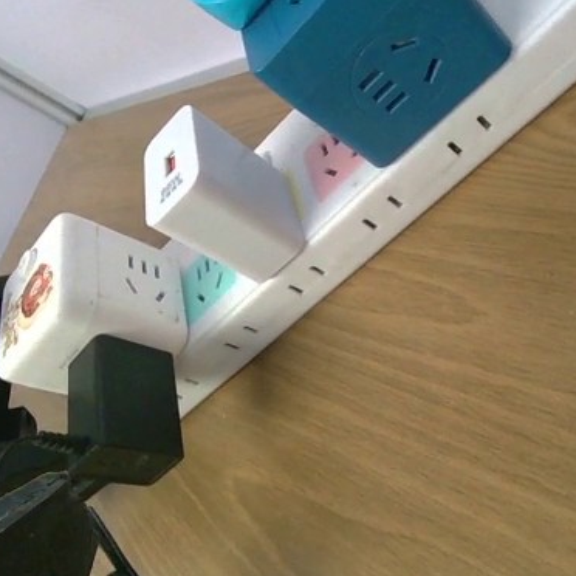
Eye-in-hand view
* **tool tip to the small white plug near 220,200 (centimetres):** 13.5
